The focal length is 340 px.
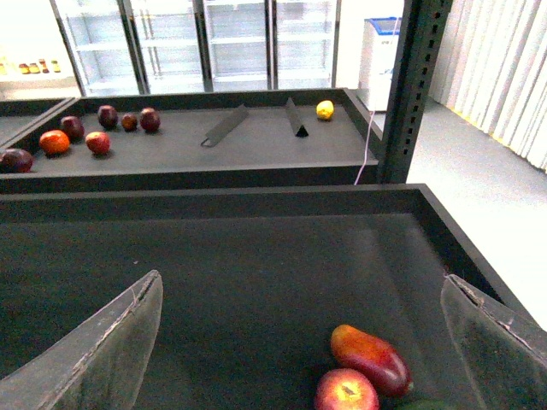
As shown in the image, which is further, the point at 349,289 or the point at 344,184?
the point at 344,184

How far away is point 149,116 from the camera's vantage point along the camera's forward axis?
1.24 m

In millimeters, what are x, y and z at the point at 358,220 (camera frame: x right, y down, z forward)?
(205, 28, 824)

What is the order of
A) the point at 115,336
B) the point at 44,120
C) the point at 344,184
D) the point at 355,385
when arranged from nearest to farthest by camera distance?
1. the point at 115,336
2. the point at 355,385
3. the point at 344,184
4. the point at 44,120

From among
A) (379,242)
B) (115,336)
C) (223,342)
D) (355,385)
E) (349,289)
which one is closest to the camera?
(115,336)

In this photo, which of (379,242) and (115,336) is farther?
(379,242)

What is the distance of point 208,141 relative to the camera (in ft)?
3.83

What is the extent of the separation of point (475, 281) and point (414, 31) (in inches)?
19.25

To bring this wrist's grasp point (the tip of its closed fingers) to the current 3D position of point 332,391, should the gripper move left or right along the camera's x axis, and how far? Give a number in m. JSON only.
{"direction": "right", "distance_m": 0.064}

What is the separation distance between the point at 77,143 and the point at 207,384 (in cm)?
102.6

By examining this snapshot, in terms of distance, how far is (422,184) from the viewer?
0.84m

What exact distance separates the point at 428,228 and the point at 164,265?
1.907ft

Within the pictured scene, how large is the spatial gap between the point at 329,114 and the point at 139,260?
3.110 ft

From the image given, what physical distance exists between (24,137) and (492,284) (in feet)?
4.22

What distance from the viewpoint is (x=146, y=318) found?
88 millimetres

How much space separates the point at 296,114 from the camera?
1308 millimetres

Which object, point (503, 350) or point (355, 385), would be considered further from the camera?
point (355, 385)

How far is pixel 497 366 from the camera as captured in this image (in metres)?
0.08

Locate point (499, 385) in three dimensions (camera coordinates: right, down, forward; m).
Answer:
(0.052, 0.041, 0.078)

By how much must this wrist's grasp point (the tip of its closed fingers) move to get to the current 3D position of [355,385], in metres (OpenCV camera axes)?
(0.093, 0.195, 0.316)

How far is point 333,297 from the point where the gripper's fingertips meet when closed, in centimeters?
54.8

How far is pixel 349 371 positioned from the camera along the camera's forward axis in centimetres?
43.7

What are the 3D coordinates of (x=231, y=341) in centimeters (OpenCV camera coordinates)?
(-6.8, 21.2, 54.4)

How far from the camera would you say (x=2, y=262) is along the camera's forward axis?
70.6 cm

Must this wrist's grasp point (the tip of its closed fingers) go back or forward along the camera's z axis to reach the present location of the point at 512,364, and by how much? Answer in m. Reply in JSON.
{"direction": "back", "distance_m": 0.026}

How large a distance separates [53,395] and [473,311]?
0.304ft

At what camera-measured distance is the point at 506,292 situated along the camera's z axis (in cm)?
53.7
